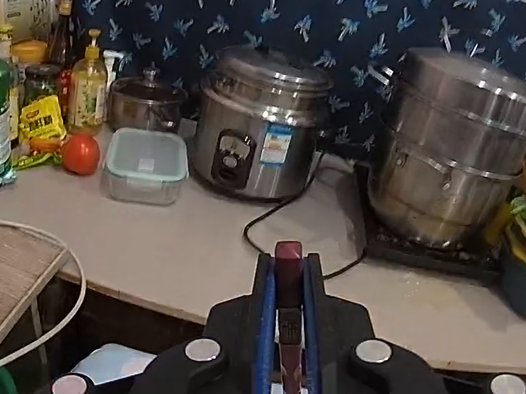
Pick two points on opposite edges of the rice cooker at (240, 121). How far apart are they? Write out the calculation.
Physical span ≈ 22.7 cm
Endpoints: (200, 110), (316, 142)
Apparent span = √((316 − 200)² + (142 − 110)²) = 120 px
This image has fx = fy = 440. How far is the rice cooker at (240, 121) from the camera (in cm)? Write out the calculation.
Depth = focal length × physical span ÷ apparent span = 440 × 22.7 ÷ 120 = 83.2 cm
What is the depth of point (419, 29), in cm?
95.3
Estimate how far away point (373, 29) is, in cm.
96.3
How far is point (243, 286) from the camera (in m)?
0.609
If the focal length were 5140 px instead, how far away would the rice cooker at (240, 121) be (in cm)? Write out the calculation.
Depth = focal length × physical span ÷ apparent span = 5140 × 22.7 ÷ 120 = 972.3 cm
